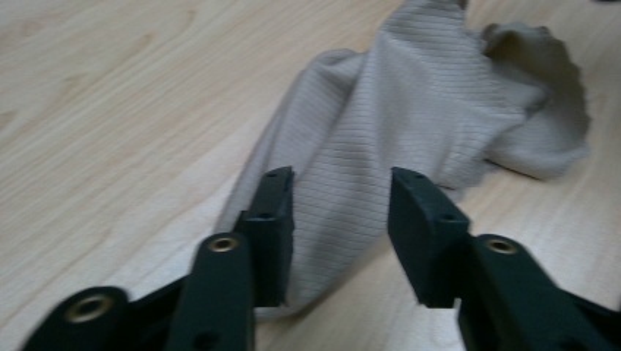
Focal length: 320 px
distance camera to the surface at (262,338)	4.7 in.
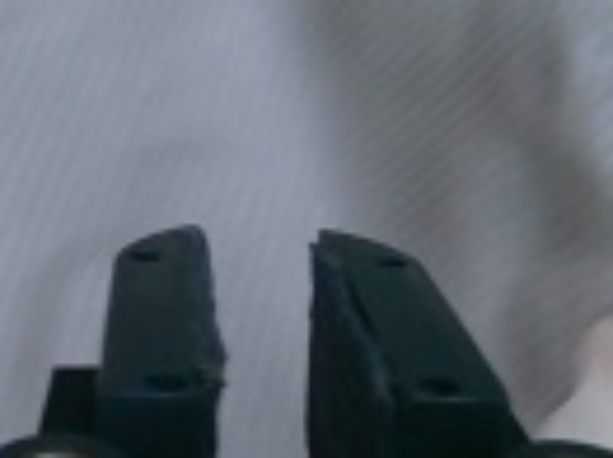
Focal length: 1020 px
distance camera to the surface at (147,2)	8.0 in.
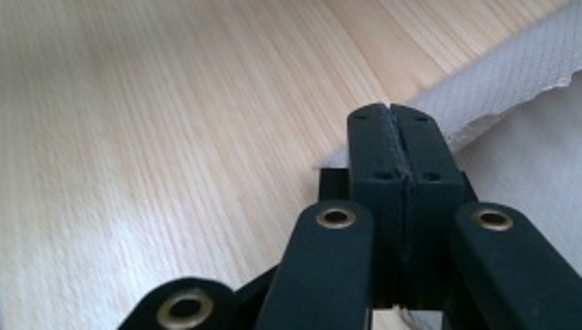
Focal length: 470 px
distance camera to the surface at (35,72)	7.1 in.
